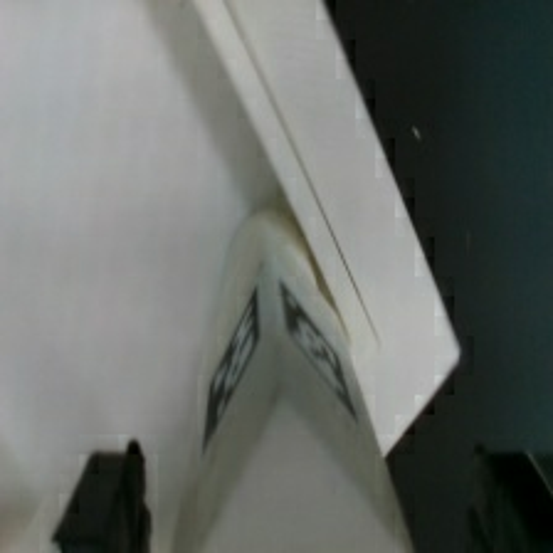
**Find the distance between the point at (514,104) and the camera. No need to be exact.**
15 centimetres

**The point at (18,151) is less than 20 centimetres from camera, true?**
Yes

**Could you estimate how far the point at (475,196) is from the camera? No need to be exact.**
15 centimetres

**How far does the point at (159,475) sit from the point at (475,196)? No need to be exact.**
14 centimetres

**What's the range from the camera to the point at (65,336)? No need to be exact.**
15 centimetres

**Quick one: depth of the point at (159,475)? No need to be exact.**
16 centimetres

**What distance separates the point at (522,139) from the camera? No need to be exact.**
15 centimetres

